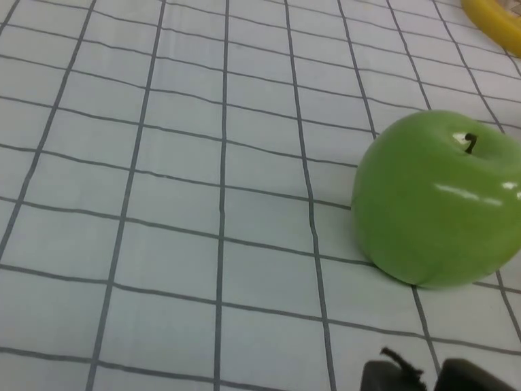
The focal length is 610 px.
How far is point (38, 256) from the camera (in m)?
0.268
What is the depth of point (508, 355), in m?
0.280
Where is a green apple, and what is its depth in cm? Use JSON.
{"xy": [445, 199], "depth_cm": 25.9}
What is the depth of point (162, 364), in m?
0.242
